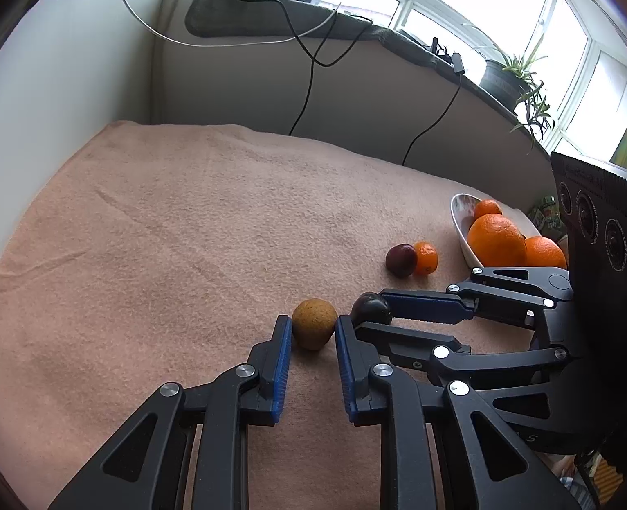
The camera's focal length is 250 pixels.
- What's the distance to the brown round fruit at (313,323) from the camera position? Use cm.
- approximately 11.7 cm
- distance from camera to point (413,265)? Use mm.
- approximately 176 mm
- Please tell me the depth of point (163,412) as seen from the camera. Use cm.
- approximately 5.2 cm
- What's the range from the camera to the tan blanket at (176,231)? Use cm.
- approximately 14.8 cm
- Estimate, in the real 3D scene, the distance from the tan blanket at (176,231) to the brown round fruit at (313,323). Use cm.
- approximately 10.7 cm
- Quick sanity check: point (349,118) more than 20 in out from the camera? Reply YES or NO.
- NO
